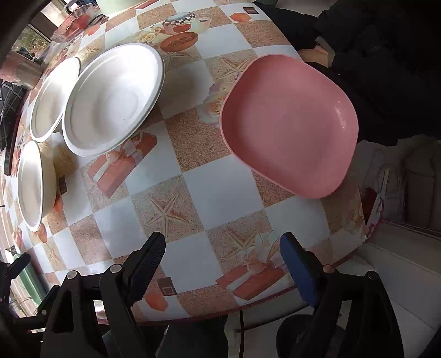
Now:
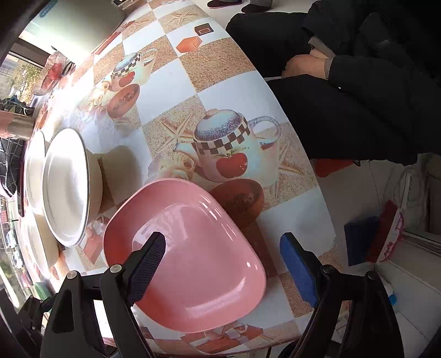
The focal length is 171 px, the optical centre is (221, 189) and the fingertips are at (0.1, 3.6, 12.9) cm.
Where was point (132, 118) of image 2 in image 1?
[192, 53]
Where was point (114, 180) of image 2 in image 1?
[167, 96]
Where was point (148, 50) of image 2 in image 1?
[202, 13]
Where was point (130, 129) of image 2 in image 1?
[190, 60]
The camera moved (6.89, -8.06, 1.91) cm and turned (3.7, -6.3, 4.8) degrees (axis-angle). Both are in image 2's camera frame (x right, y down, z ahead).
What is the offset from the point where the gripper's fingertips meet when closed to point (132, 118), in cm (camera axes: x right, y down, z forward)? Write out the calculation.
Same point in image 1: (192, 53)
Lens distortion: large, but it has little effect on this depth
With the camera's turn undone = (192, 53) rotated by (-3.7, 6.3, -4.8) degrees = (202, 74)
Shift in x = 202 − 132 = 70 px
Pixels from centre = 202 − 221 = -19 px
Depth = (focal length × move right − pixels from centre × move ahead) / shift = (171 × 6.89 − (-19) × 1.91) / 70 = (1178.19 − (-36.29)) / 70 = 1214.48 / 70 = 17.3 cm
Right of the camera ≈ -10.6 cm
Down from the camera ≈ -8.6 cm
Offset = (right, down, depth) − fingertips = (-10.6, -8.6, 17.3) − (0.1, 3.6, 12.9) = (-10.7, -12.2, 4.4) cm
Would closing now pinch that exact spot? no
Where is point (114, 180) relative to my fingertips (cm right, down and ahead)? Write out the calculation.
Same point in image 1: (167, 96)
Lens distortion: too large to triangulate
Depth ≈ 17.5 cm
Right of the camera ≈ -12.7 cm
Down from the camera ≈ -1.1 cm
Offset = (right, down, depth) − fingertips = (-12.7, -1.1, 17.5) − (0.1, 3.6, 12.9) = (-12.8, -4.7, 4.6) cm
Would closing now pinch that exact spot? no
